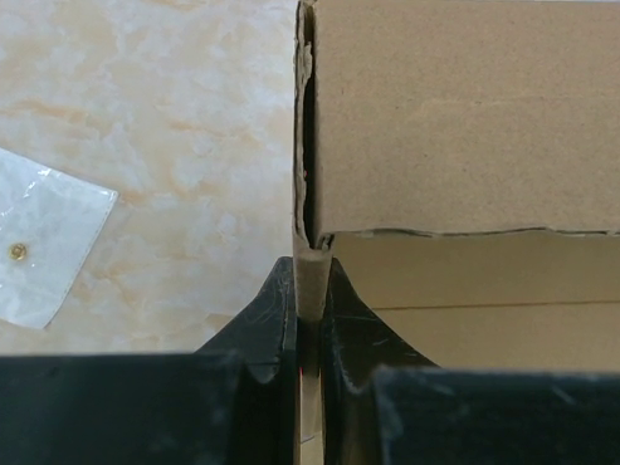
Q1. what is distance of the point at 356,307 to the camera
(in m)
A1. 0.103 m

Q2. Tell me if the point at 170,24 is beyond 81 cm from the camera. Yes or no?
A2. no

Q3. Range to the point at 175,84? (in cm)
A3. 40.5 cm

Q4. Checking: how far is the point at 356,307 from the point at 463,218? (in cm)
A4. 3.6 cm

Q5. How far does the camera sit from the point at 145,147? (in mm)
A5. 379 mm

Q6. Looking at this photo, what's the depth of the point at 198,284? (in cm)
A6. 35.0 cm

